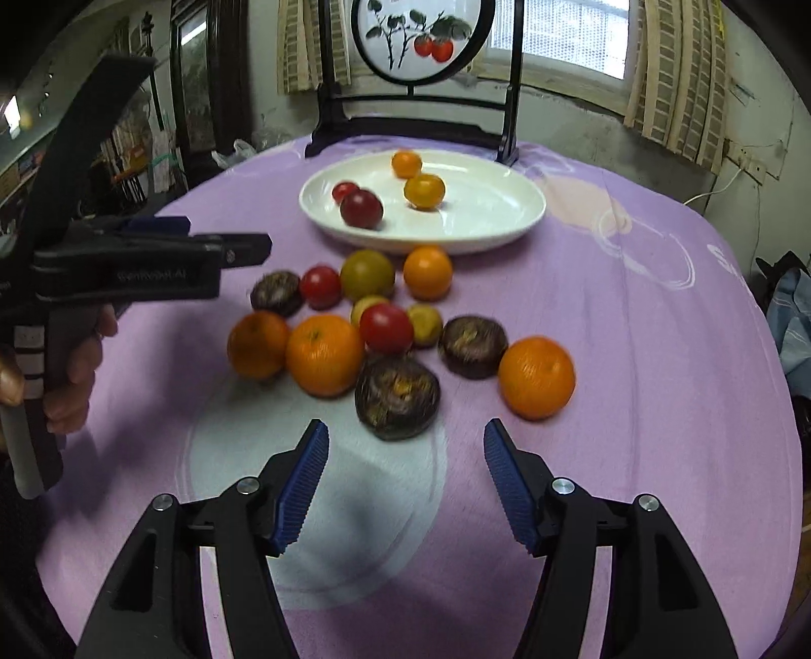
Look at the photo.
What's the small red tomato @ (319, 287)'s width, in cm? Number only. 2.9
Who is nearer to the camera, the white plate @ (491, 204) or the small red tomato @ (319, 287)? small red tomato
